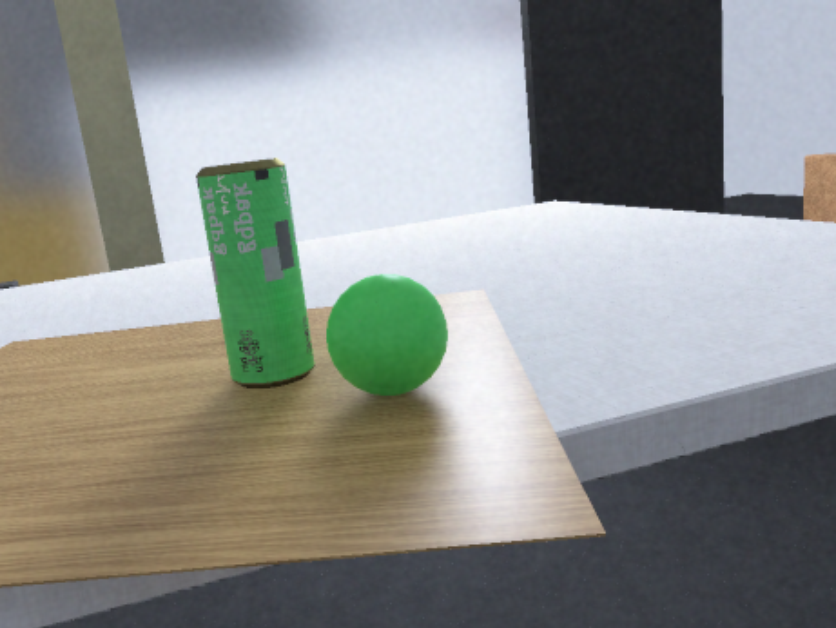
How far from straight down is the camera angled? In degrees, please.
~77 deg.
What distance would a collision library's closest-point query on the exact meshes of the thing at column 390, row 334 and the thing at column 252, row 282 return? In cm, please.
~3.4 cm.
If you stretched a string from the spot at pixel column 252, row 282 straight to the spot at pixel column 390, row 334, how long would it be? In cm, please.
~10.2 cm.
